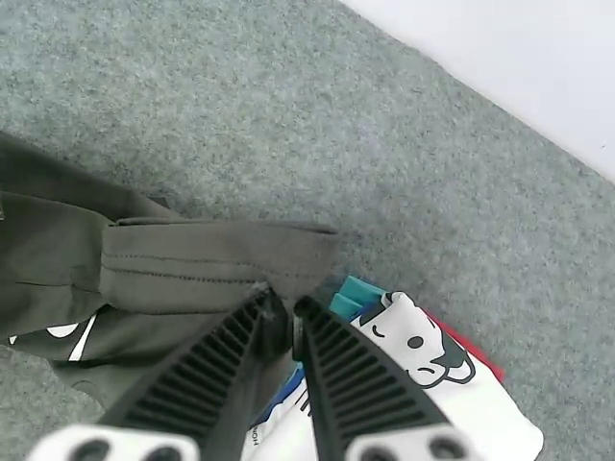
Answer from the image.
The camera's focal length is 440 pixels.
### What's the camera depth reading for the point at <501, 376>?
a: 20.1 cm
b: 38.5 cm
b: 38.5 cm

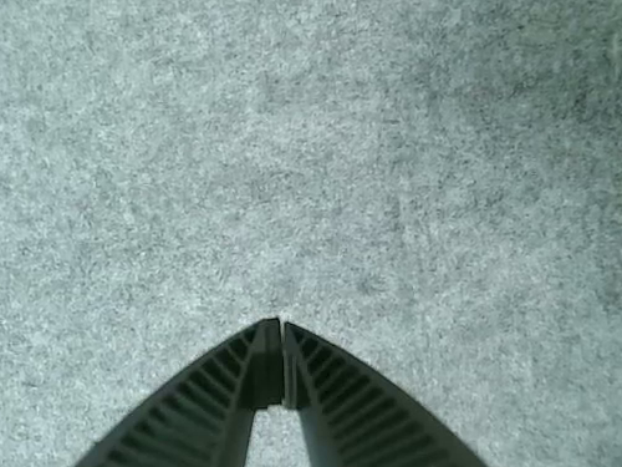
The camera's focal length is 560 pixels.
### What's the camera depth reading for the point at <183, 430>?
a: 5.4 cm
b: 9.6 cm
b: 9.6 cm

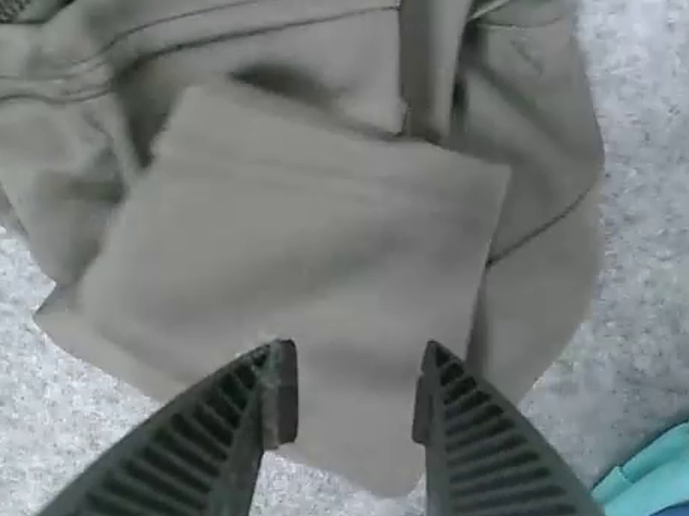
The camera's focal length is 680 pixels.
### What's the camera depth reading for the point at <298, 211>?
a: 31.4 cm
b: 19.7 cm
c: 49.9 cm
b: 19.7 cm

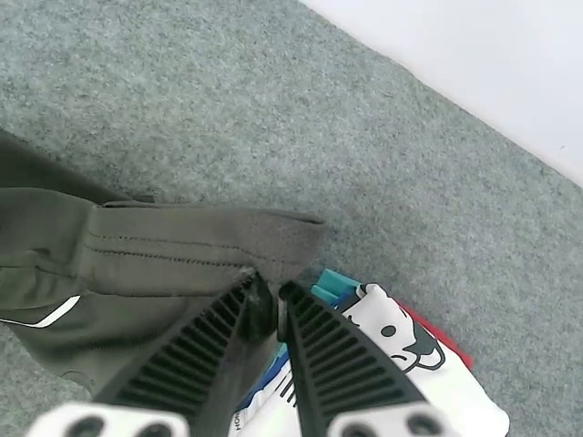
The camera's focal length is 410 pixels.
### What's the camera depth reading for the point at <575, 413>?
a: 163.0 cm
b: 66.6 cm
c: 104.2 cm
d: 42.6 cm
d: 42.6 cm

